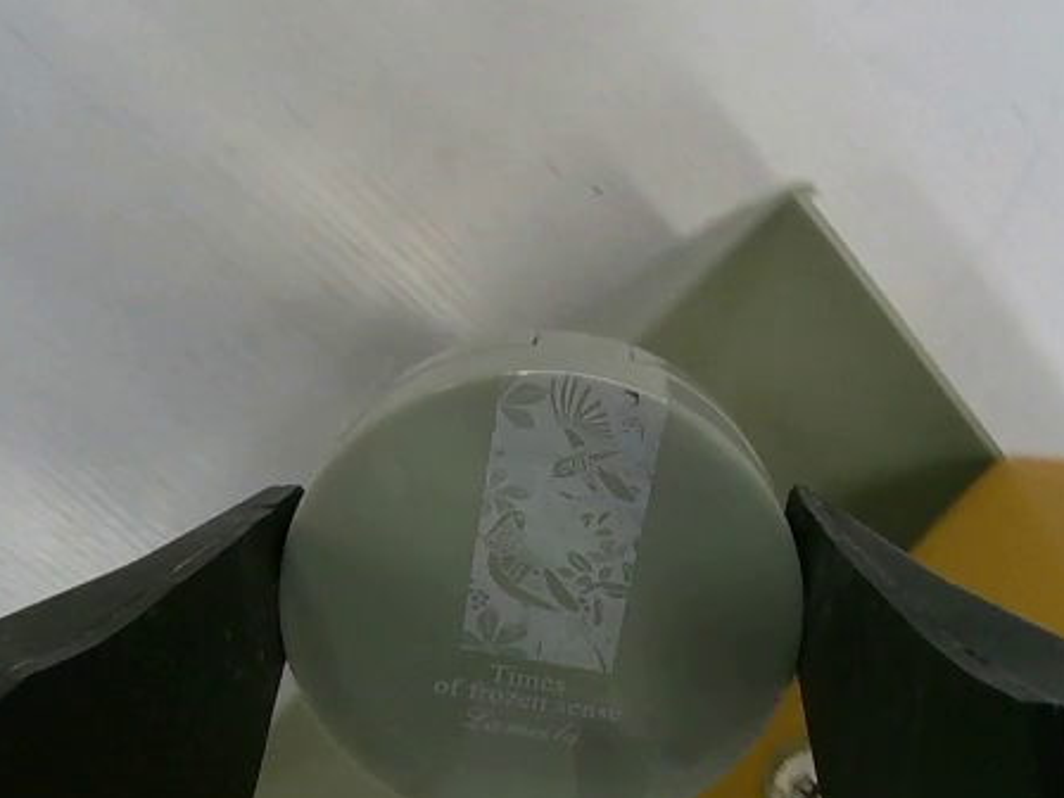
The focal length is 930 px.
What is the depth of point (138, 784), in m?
0.091
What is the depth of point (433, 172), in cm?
29.9
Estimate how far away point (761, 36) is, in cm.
32.7
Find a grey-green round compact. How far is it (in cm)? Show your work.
Pixel: (545, 573)
Opposite edges: (366, 414), (722, 770)
Size in pixels = √((722 - 366)² + (770 - 414)²) = 503 px
Real size ≈ 7.3 cm
Depth = focal length · real size / size in pixels = 930 · 7.3 / 503 = 13.5 cm
